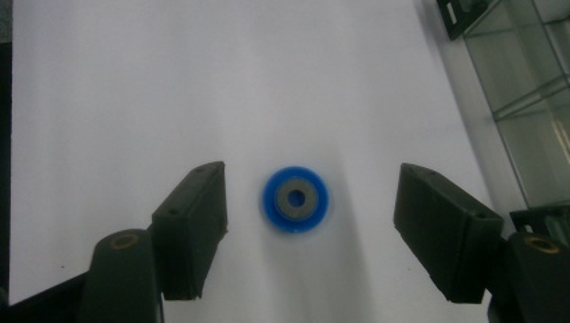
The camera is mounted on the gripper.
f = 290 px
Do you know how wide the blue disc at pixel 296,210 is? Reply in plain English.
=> From the image, the width of the blue disc at pixel 296,210 is estimated at 2.9 centimeters.
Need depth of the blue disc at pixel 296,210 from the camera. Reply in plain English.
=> The z-distance from the camera to the blue disc at pixel 296,210 is 12.8 centimeters.
